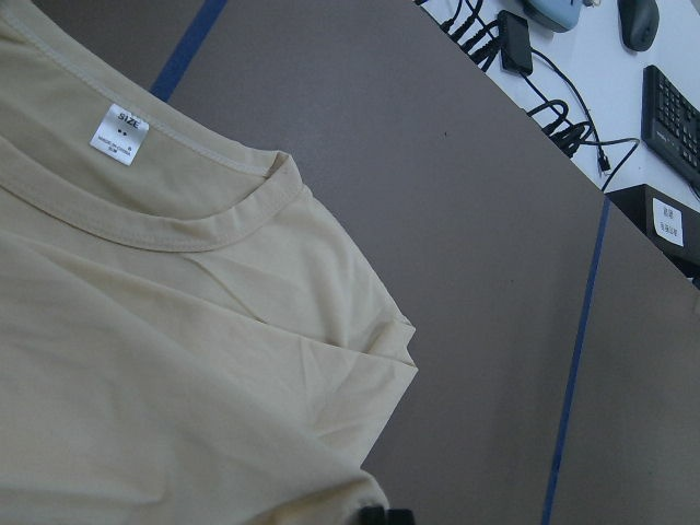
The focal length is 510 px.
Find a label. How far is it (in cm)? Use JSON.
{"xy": [120, 133], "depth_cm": 25.9}
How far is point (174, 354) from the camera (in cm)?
21.2
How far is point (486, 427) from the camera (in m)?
0.382
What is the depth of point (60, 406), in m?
0.207
